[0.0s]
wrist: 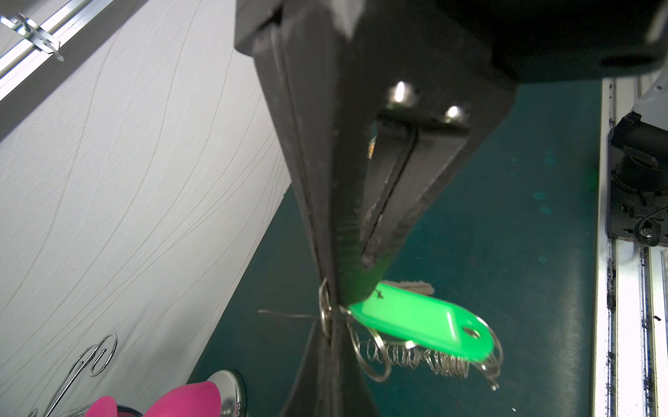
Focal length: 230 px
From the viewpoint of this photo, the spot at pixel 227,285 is 69.3 centimetres away.
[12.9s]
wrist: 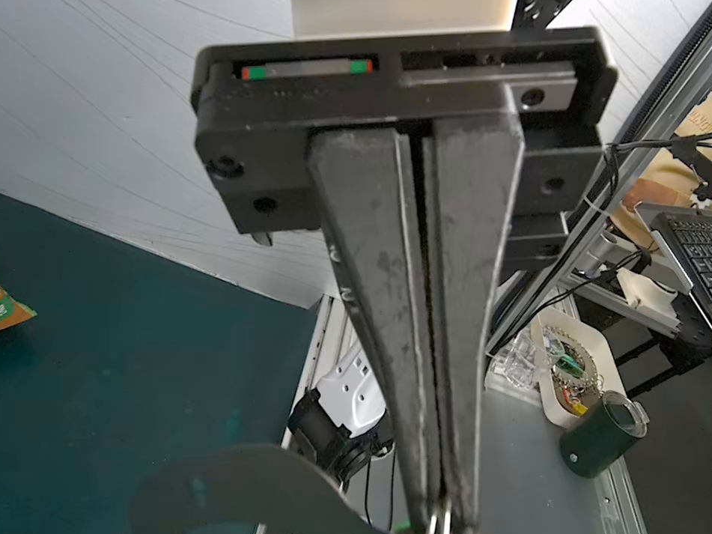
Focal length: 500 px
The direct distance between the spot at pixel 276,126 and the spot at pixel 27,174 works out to 84.0 centimetres.
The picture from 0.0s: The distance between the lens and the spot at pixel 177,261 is 58.6 centimetres.
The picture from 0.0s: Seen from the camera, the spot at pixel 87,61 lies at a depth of 43.0 centimetres.
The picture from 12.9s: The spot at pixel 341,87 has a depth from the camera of 11.9 centimetres.
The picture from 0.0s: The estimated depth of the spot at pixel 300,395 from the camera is 6.2 centimetres.
